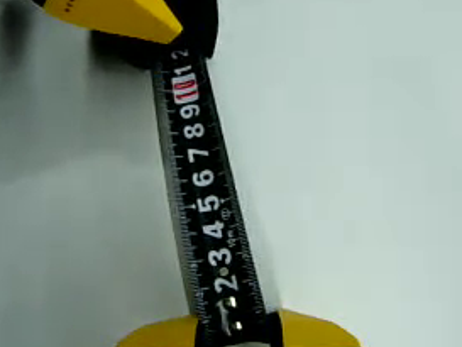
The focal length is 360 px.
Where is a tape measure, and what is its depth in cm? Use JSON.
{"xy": [210, 231], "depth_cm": 11.4}
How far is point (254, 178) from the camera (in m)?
0.142
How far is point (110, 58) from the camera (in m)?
0.165
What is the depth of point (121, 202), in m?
0.139
